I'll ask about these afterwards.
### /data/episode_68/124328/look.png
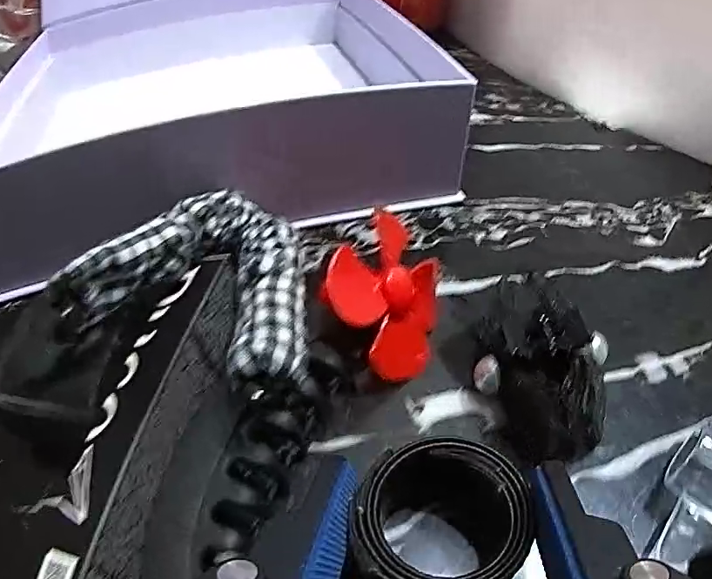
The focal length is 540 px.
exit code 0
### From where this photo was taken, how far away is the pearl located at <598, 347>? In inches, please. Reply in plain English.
Relative to the camera, the pearl located at <598, 347> sits at a depth of 6.0 in.

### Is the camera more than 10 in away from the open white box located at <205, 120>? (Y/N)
N.

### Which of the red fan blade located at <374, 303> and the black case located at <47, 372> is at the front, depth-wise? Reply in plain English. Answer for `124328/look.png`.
When the red fan blade located at <374, 303> and the black case located at <47, 372> are compared by distance to the camera, the closer is the black case.

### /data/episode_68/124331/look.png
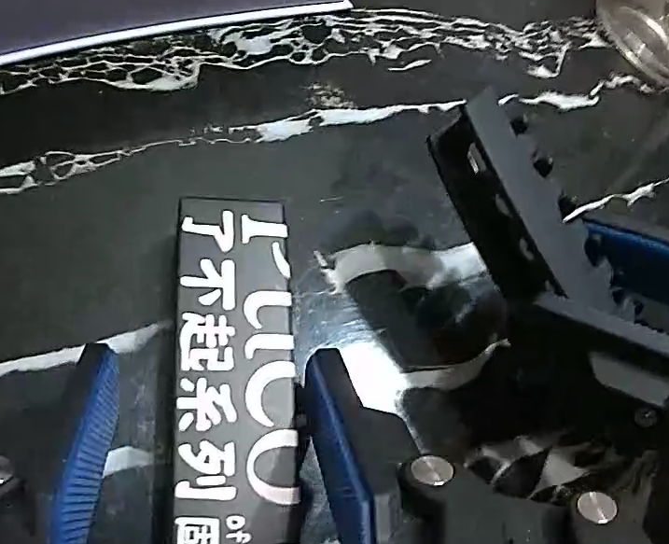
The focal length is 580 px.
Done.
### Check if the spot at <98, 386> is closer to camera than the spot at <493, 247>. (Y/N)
Y.

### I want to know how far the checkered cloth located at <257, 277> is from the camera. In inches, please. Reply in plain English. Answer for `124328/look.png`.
The camera is separated from the checkered cloth located at <257, 277> by 5.9 in.

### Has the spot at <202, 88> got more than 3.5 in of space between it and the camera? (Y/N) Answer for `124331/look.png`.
Y.

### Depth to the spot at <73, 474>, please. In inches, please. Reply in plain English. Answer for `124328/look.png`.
The photo places the spot at <73, 474> at a depth of 4.5 in.

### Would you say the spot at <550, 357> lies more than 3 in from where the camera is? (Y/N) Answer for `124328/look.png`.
Y.

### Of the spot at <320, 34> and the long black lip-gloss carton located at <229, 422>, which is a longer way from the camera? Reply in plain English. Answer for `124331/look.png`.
When the spot at <320, 34> and the long black lip-gloss carton located at <229, 422> are compared by camera distance, the farther is the spot at <320, 34>.

